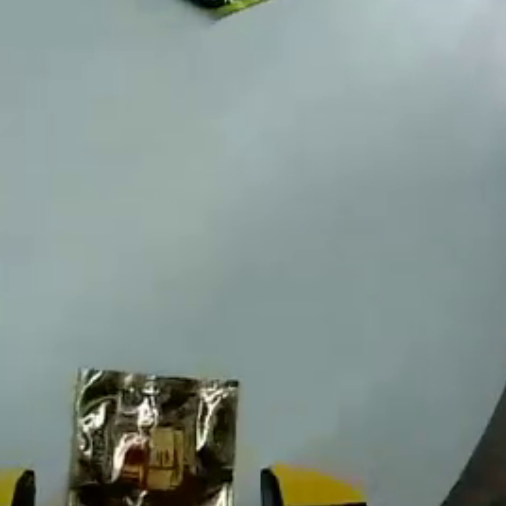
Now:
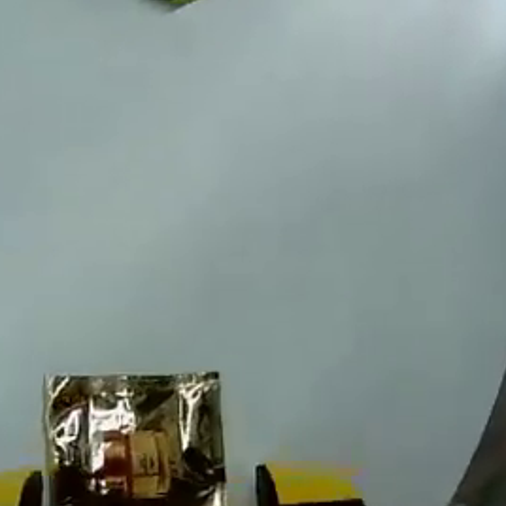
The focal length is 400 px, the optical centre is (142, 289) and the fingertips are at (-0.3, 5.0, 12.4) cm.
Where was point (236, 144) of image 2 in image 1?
[270, 153]
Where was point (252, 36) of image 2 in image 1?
[290, 49]
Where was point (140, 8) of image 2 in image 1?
[186, 16]
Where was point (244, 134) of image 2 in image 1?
[277, 144]
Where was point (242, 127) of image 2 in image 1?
[276, 136]
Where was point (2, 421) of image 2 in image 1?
[29, 407]
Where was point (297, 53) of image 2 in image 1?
[332, 67]
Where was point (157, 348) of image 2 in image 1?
[183, 351]
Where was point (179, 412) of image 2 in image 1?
[198, 413]
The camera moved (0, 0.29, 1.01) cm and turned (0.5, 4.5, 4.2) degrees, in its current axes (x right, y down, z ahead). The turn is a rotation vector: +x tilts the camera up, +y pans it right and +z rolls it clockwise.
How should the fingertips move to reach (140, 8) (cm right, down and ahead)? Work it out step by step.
In image 1: (186, 16)
Lens distortion: too large to triangulate
Depth by eye ~ 20.5 cm
Right of the camera ~ -0.1 cm
Down from the camera ~ -17.6 cm
Offset = (right, down, depth) - fingertips = (-0.1, -17.6, 20.5) - (-0.3, 5.0, 12.4) = (0.2, -22.6, 8.1) cm
Between the fingers? no
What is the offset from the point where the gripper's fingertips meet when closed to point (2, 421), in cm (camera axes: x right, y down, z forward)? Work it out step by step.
In image 1: (29, 407)
Lens distortion: too large to triangulate
Depth by eye ~ 13.1 cm
Right of the camera ~ -5.0 cm
Down from the camera ~ 4.7 cm
Offset = (right, down, depth) - fingertips = (-5.0, 4.7, 13.1) - (-0.3, 5.0, 12.4) = (-4.7, -0.3, 0.7) cm
Between the fingers? maybe
